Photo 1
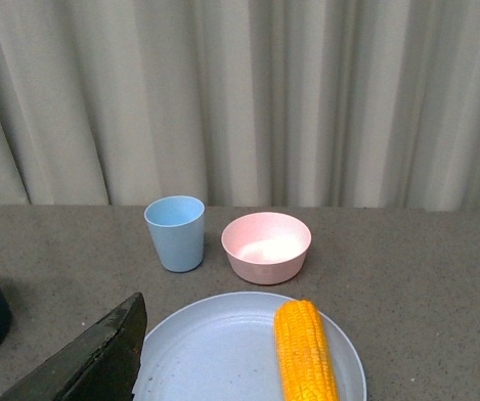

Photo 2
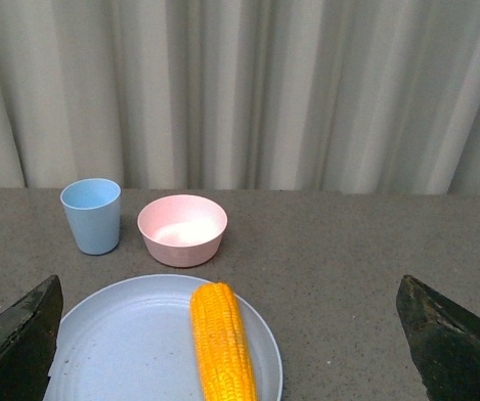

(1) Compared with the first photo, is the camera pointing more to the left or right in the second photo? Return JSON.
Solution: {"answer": "right"}
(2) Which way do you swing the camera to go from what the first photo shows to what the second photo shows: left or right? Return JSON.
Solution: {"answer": "right"}
